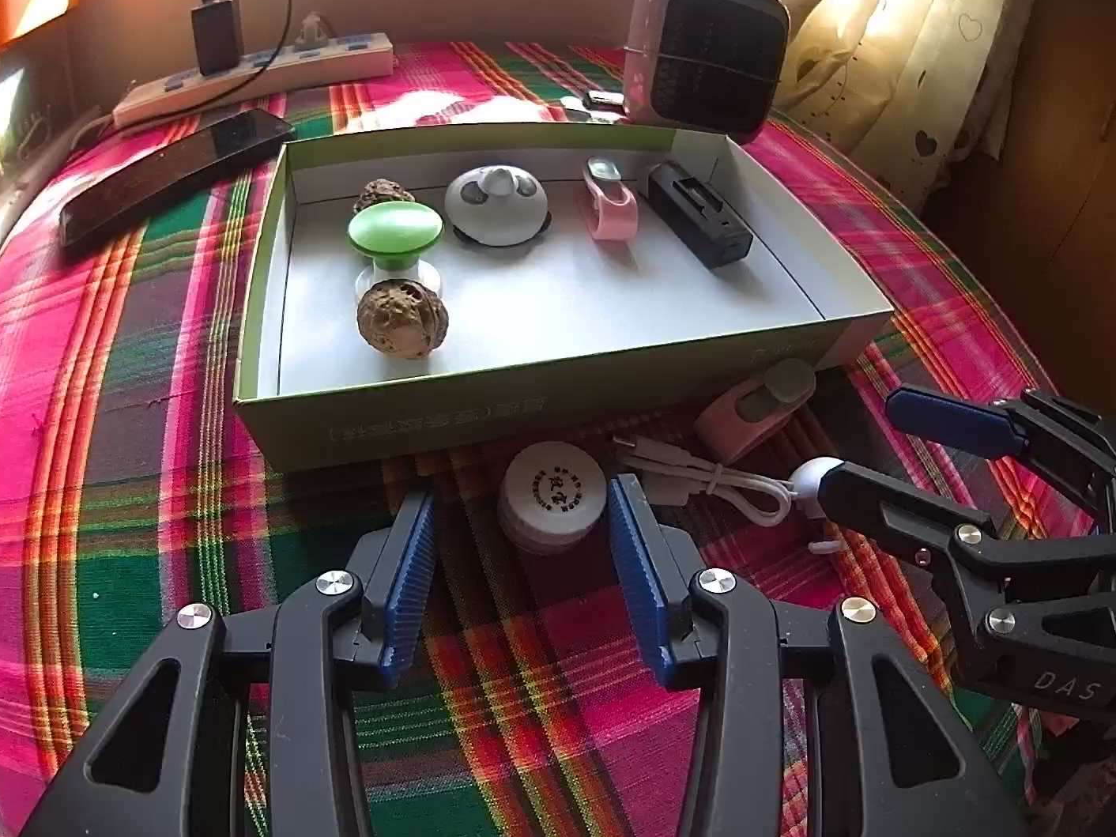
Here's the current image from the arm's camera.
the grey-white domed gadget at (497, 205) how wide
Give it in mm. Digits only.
46
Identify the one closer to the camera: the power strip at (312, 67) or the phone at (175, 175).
phone
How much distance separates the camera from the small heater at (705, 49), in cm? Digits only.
26.2
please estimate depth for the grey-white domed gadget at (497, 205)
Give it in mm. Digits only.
198
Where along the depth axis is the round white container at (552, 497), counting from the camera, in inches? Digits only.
4.7
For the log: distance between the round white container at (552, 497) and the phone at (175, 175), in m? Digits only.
0.265
